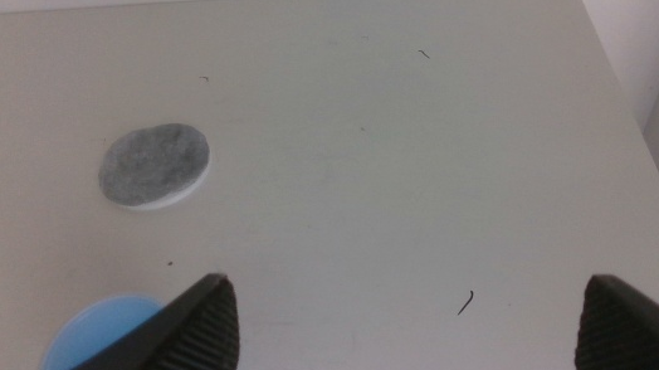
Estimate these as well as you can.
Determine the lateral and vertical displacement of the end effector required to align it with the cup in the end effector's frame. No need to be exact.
15cm to the left / 11cm down
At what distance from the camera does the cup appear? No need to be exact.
Approx. 30cm
